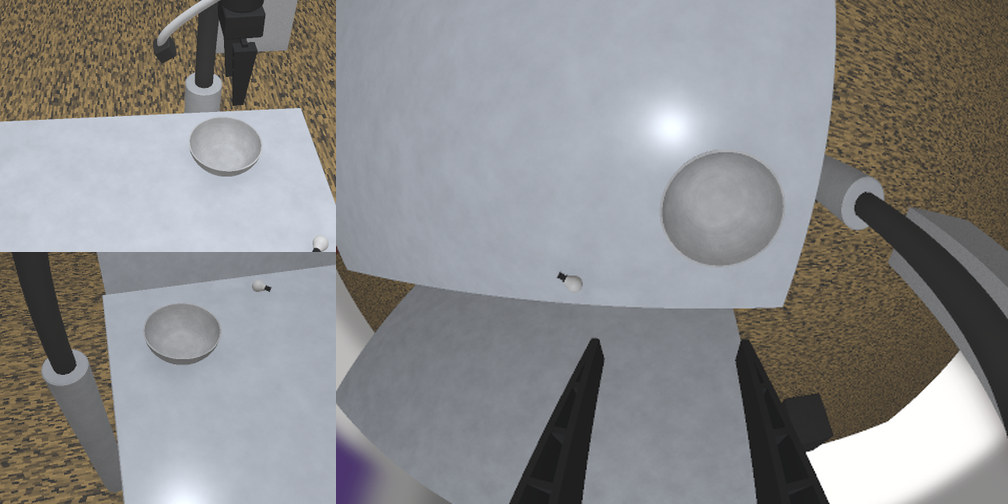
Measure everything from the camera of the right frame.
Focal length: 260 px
Check whether the distance from the camera to the bowl at (722,207) exceeds 10 centimeters. True or false? True.
closer to camera: the bulb at (571,282) or the spot at pixel (860,265)? Reply in plain English. The bulb at (571,282), it seems.
The spot at pixel (668,224): less than 20 centimeters from camera? True or false? False.
